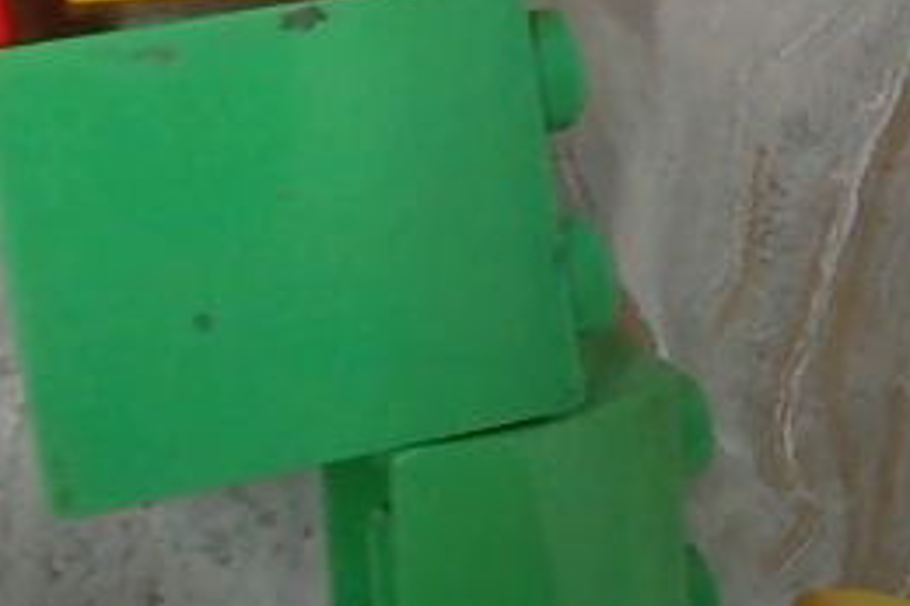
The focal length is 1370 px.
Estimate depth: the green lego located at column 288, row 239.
9 centimeters
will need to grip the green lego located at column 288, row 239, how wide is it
4 centimeters
